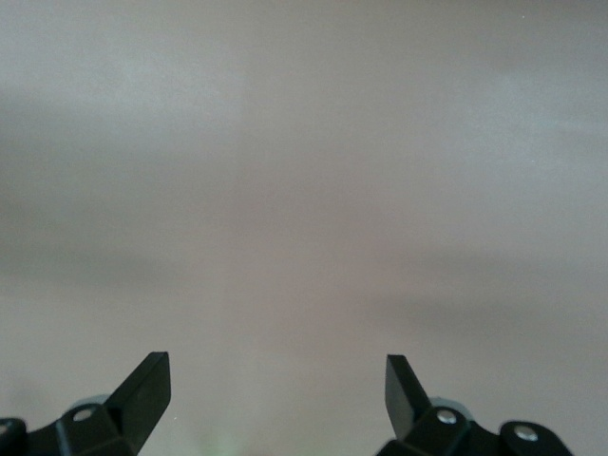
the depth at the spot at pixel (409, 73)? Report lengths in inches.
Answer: Approximately 19.9in.
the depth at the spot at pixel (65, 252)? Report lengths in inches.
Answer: Approximately 22.6in.
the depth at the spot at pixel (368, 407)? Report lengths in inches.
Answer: Approximately 23.8in.
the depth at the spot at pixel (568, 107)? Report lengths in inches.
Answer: Approximately 19.9in.
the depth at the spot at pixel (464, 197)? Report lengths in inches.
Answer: Approximately 21.0in.
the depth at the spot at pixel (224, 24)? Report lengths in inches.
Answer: Approximately 19.8in.
